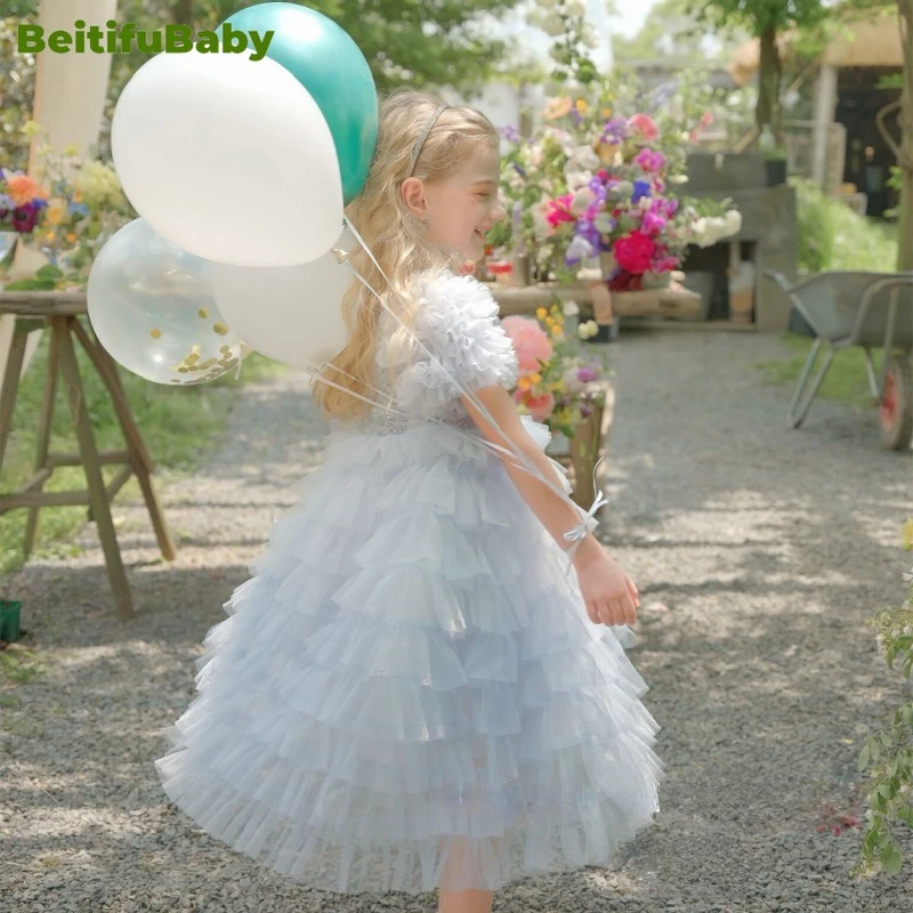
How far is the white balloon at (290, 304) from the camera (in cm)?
199.2
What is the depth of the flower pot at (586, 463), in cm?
445.7
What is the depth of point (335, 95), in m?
1.87
